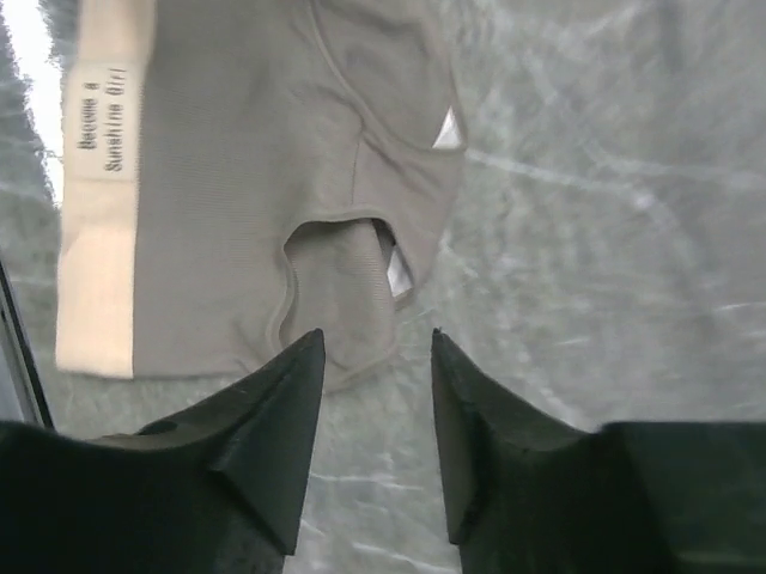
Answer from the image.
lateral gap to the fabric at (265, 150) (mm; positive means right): -72
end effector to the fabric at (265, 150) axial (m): 0.159
